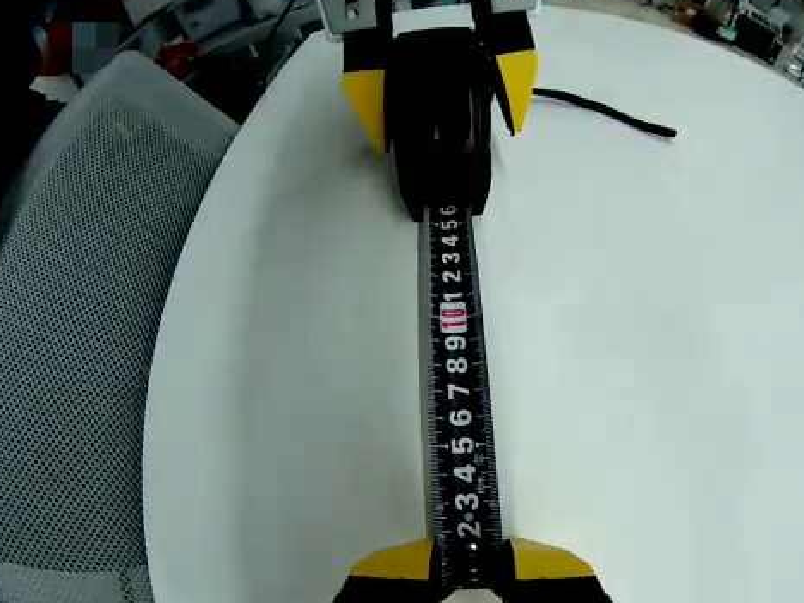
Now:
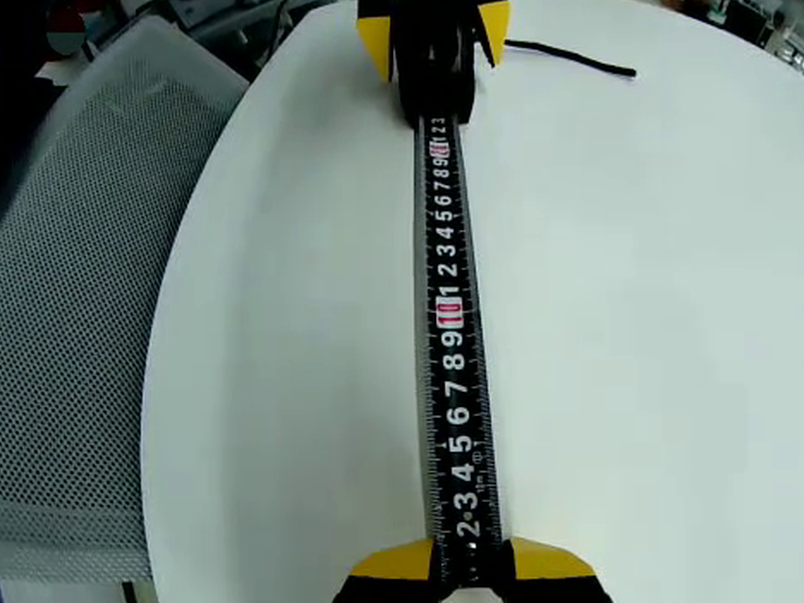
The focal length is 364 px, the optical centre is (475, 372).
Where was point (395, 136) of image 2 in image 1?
[396, 230]
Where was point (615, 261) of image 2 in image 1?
[648, 417]
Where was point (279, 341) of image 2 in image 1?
[277, 499]
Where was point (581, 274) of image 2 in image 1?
[609, 438]
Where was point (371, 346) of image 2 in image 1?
[377, 522]
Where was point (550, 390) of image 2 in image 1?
hidden
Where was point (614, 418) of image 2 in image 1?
[625, 592]
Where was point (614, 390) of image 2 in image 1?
[629, 566]
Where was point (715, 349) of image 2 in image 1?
[738, 505]
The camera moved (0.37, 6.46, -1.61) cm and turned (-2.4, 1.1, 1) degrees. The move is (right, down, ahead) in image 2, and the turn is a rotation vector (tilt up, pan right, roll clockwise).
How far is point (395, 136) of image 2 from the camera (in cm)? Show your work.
Same point in image 1: (396, 230)
Lens distortion: too large to triangulate
Depth by eye ~ 18.2 cm
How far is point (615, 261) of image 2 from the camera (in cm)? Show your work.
Same point in image 1: (648, 417)
Lens distortion: too large to triangulate
Depth by eye ~ 15.9 cm
